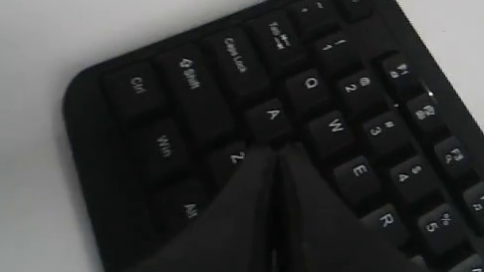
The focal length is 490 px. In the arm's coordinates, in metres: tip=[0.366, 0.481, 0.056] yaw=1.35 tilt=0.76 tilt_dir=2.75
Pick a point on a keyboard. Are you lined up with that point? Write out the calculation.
Keyboard: at (324, 67)
Where the gripper would land if lowered vertically: (239, 228)
Gap right in the image ≈ 0.030 m
Gap up in the image ≈ 0.060 m
Image right, in the arm's axes = (cos(yaw), sin(yaw)) = (cos(1.35), sin(1.35)) = (0.219, 0.976)
Image up, in the arm's axes = (-sin(yaw), cos(yaw)) = (-0.976, 0.219)
Move = gap right * image right + gap up * image up = 0.030 * (0.219, 0.976) + 0.060 * (-0.976, 0.219) = (-0.052, 0.042) m
New position = tip + move = (0.366, 0.481) + (-0.052, 0.042) = (0.314, 0.523) m
Length of the move = sqrt((-0.052)^2 + 0.042^2) = 0.067 m
Lined up (within 0.02 m)? 0.067 >= 0.02, so no
